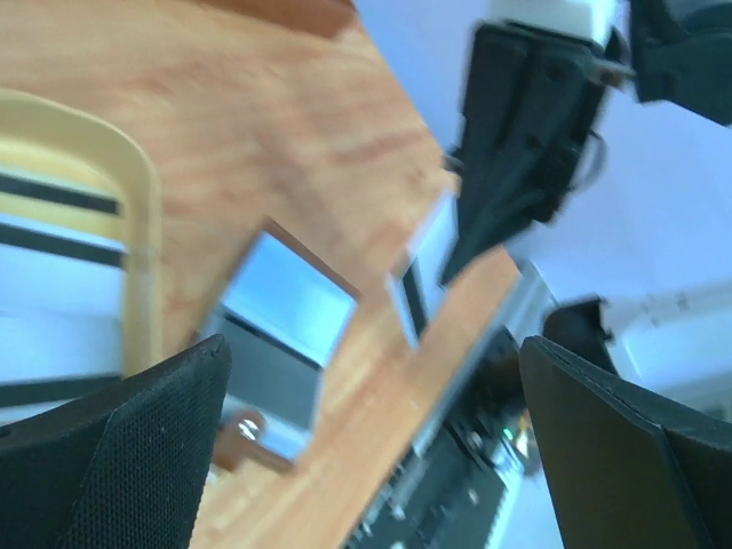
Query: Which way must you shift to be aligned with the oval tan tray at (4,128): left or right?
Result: left
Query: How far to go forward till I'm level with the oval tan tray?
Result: 15.8 centimetres
